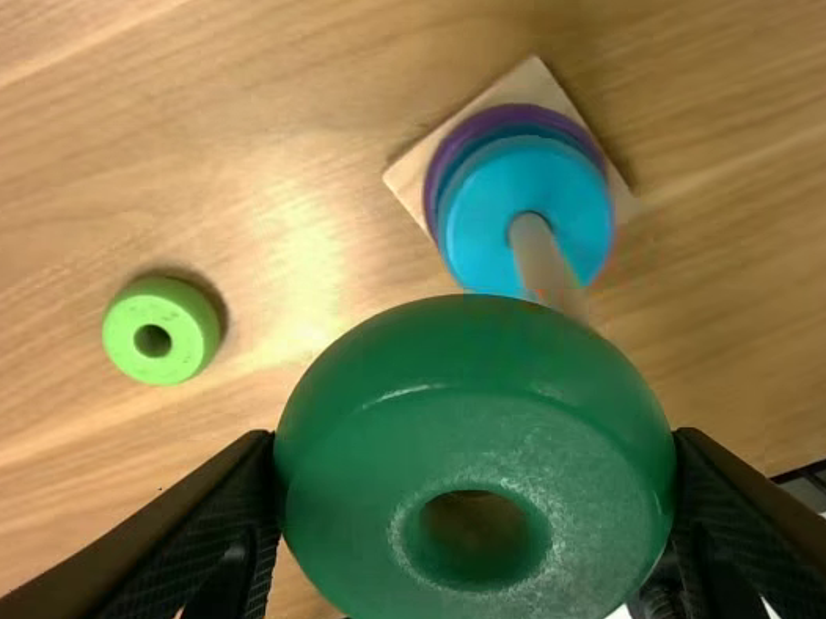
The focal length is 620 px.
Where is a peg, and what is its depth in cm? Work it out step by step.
Location: (545, 258)
Opposite edges: (523, 284), (568, 263)
Apparent size = sqrt((568 - 523)^2 + (284 - 263)^2) = 50 px
True size ≈ 1.4 cm
Depth = focal length * true size / apparent size = 620 * 1.4 / 50 = 17.4 cm
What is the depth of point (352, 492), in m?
0.080
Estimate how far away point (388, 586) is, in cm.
8.5
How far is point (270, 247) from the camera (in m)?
0.294
